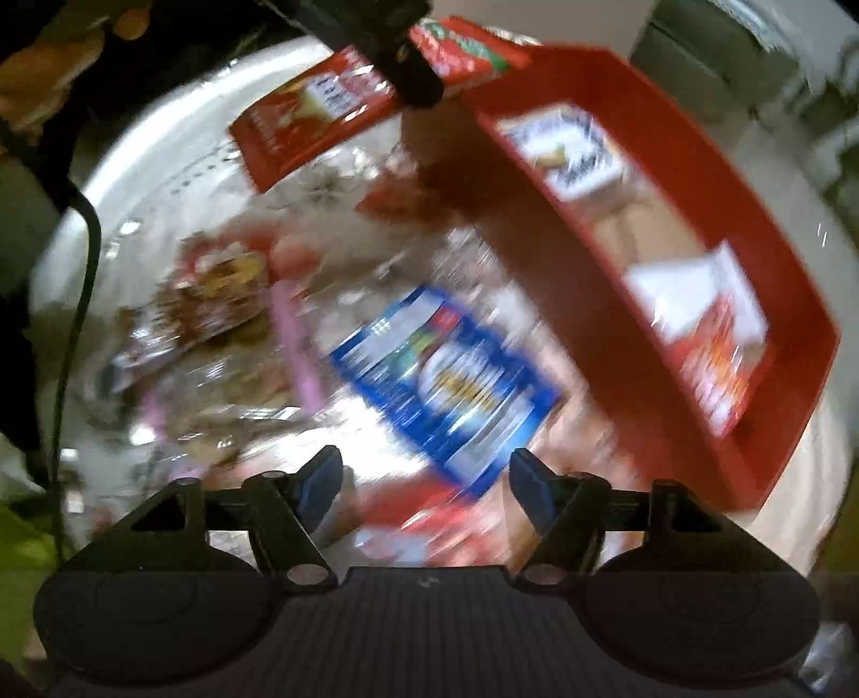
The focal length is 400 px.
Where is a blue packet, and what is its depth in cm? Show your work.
Position in the image: (470, 401)
Edges: (399, 432), (494, 333)
Apparent size = sqrt((494 - 399)^2 + (432 - 333)^2) = 137 px
Real size: about 6.7 cm
Distance = focal length * real size / apparent size = 400 * 6.7 / 137 = 19.6 cm
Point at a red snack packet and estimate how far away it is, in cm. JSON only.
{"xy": [338, 97], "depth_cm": 13.3}
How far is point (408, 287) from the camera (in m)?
0.200
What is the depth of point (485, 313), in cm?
20.1
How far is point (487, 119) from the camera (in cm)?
16.0
